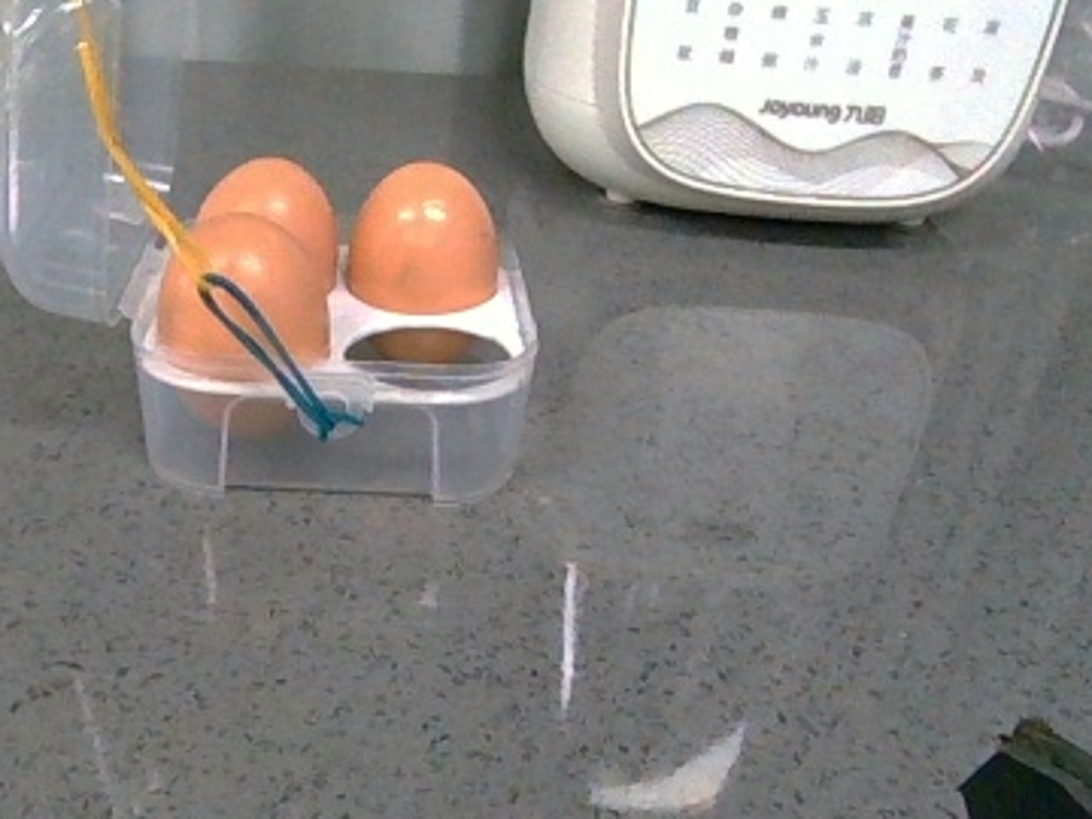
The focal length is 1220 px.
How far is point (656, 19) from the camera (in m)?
0.43
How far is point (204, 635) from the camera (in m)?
0.26
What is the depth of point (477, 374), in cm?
28.6
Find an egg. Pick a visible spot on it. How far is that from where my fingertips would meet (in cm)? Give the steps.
Where the fingertips would meet: pixel (477, 765), depth ≈ 10.2 cm
Egg: pixel (274, 189), depth ≈ 31.9 cm
Forward = object depth - fingertip depth = 31.9 - 10.2 = 21.7 cm
Right of the fingertips ≈ -3.4 cm
Down from the fingertips ≈ -10.6 cm
Distance = √(forward² + right² + down²) = √(21.7² + (-3.4)² + (-10.6)²) = 24.4 cm
